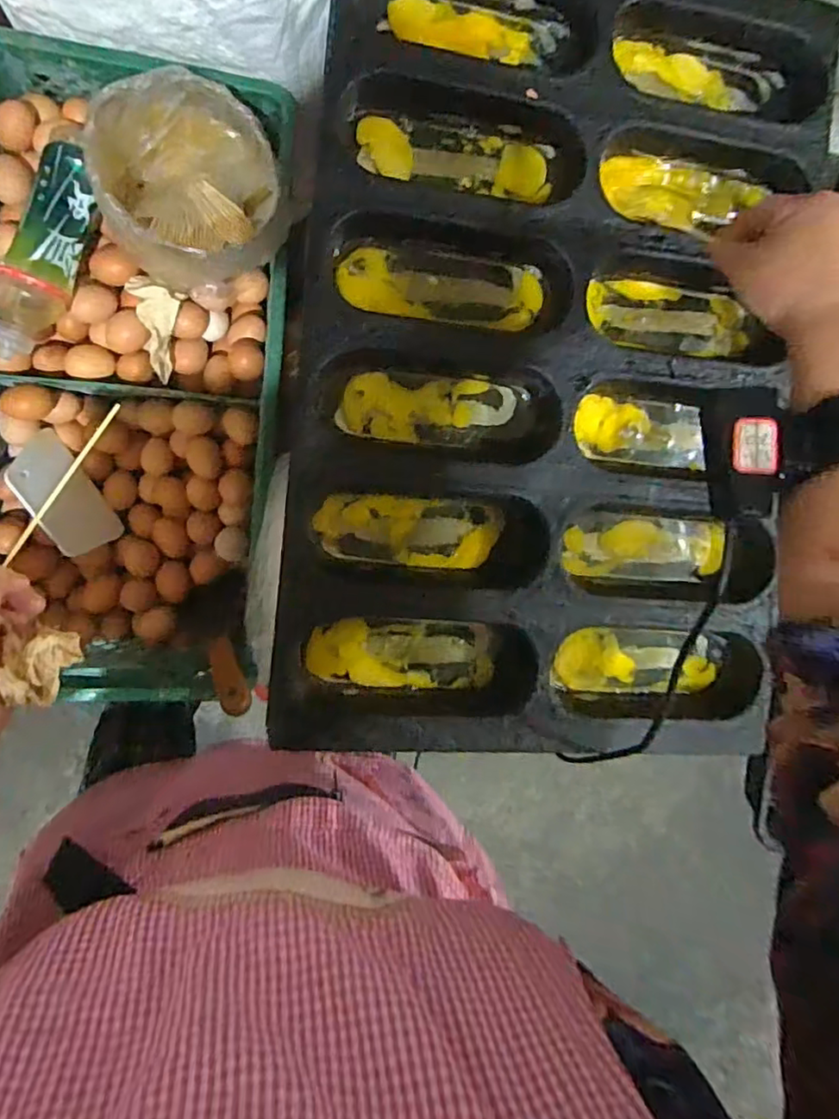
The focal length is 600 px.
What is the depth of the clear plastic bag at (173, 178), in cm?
58.2
